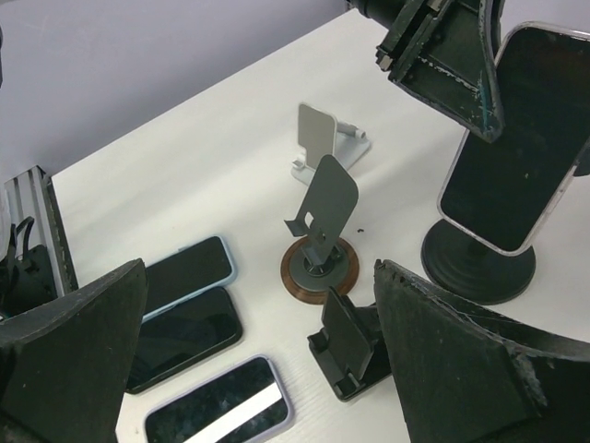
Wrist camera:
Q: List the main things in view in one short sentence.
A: There are phones, phone stands, a white table and black robot grippers.
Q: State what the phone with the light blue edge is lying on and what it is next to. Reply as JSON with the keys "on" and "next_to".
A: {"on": "white table", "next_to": "black phone"}
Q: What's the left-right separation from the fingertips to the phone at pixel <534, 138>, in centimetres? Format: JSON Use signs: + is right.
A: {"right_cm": 18.3}
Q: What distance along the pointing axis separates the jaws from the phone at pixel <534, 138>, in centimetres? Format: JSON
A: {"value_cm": 12.9}
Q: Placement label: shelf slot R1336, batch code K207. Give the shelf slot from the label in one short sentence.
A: The shelf slot is R1336.
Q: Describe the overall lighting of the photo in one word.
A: Bright
